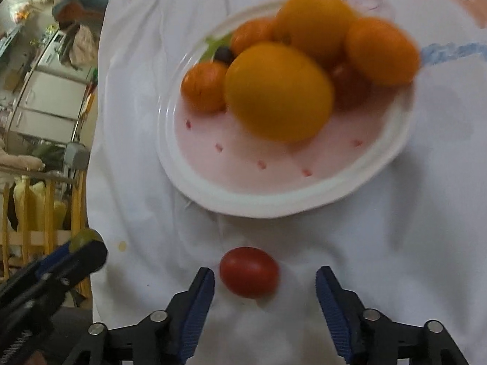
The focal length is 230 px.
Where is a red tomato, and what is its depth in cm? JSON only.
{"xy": [249, 271], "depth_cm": 12.9}
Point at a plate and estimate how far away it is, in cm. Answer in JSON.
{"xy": [274, 198], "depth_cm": 12.6}
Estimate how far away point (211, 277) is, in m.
0.12
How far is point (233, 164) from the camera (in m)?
0.16
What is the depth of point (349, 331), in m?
0.07
